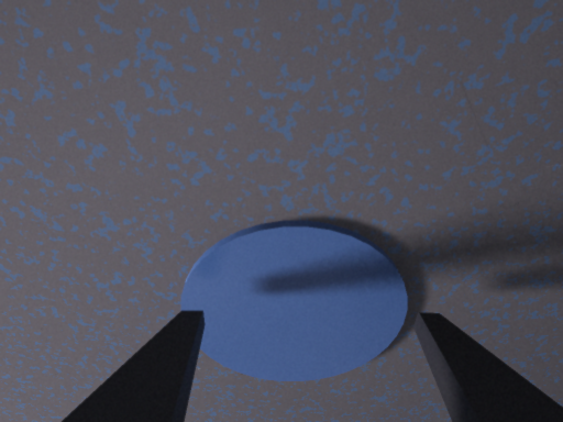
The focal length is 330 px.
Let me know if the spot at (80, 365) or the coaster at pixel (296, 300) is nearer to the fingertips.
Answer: The coaster at pixel (296, 300)
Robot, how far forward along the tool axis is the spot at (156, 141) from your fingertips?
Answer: Approx. 1.2 cm
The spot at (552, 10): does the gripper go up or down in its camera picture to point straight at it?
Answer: Up
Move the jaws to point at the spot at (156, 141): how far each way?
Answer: Left: 4.9 cm, up: 6.3 cm
